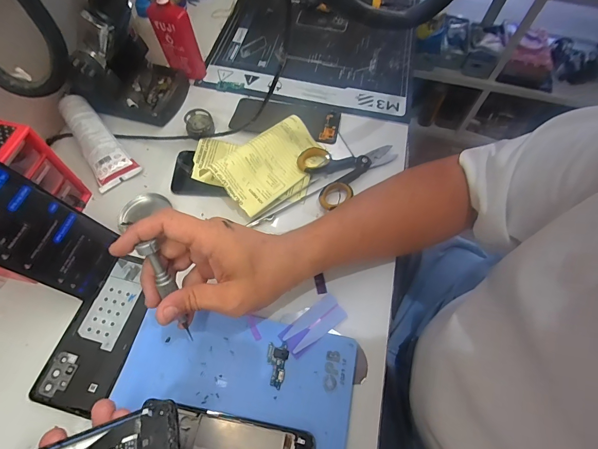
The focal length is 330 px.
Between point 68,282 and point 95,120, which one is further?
point 95,120

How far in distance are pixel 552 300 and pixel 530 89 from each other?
1.490 metres

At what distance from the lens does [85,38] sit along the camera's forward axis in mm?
396

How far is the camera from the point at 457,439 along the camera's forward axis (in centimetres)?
32.9

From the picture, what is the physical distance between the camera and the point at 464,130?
1.531 metres

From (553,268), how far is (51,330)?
48.0cm

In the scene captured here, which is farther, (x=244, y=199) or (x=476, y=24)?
(x=476, y=24)

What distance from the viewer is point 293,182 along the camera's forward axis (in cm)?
43.2

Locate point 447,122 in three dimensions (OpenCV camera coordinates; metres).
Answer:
(0.669, -0.460, 1.497)

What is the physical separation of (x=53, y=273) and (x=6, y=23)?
309 millimetres

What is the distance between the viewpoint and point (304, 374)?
1.073 ft

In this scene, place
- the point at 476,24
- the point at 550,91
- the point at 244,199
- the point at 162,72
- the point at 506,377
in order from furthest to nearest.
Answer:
the point at 550,91 → the point at 476,24 → the point at 162,72 → the point at 244,199 → the point at 506,377

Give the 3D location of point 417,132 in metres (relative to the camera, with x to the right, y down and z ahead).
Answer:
(0.553, -0.430, 1.548)

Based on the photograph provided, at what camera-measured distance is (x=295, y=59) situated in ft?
1.830

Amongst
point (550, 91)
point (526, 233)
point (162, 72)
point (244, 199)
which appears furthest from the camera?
point (550, 91)

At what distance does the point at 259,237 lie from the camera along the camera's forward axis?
0.291m

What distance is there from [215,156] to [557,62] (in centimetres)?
158.1

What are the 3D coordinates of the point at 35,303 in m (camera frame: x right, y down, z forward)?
(-0.284, 0.084, 0.358)

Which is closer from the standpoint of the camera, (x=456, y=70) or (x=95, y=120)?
(x=95, y=120)

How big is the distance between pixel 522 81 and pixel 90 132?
1592mm

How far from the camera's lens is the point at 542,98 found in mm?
1430

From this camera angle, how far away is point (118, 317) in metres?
0.353

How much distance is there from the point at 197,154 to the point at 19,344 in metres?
0.281
